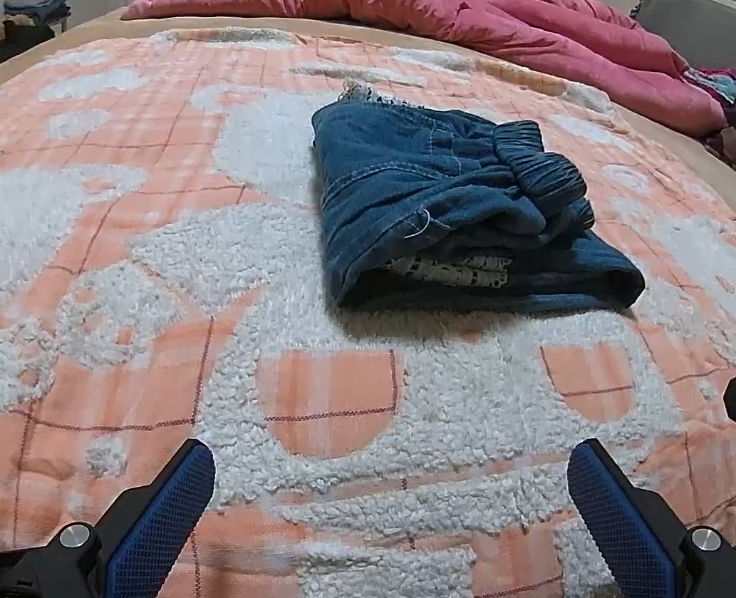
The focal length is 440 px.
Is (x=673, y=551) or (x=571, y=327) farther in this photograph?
(x=571, y=327)

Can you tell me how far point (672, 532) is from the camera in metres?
0.062

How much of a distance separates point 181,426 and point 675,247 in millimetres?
394

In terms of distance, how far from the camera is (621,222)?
330 millimetres

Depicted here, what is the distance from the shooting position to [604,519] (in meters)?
0.081

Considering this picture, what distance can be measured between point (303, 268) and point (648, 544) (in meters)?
0.182

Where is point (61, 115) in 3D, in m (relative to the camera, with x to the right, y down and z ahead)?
(-0.295, -0.180, 0.319)

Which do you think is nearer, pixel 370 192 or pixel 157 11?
pixel 370 192

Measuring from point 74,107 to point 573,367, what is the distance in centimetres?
47.6

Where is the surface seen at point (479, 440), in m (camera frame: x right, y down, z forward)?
(0.043, 0.054, 0.159)

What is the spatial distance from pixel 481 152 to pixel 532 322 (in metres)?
0.117

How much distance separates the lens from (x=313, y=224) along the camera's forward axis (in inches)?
9.49

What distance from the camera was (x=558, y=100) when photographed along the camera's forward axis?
598mm

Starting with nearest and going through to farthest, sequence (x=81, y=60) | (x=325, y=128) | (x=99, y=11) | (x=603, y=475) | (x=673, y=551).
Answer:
(x=673, y=551) < (x=603, y=475) < (x=325, y=128) < (x=81, y=60) < (x=99, y=11)

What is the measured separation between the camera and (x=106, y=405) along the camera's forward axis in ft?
0.468

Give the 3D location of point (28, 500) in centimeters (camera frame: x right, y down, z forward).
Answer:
(-12.4, 6.9, 11.0)

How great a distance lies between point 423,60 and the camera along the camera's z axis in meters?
0.620

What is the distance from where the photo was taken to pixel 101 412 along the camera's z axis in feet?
0.460

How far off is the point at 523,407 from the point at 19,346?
0.221m

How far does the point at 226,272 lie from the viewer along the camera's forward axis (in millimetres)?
200

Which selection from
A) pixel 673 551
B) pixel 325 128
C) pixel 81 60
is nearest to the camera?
pixel 673 551

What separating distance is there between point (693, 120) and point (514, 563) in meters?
1.243

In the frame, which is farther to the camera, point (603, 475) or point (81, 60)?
point (81, 60)
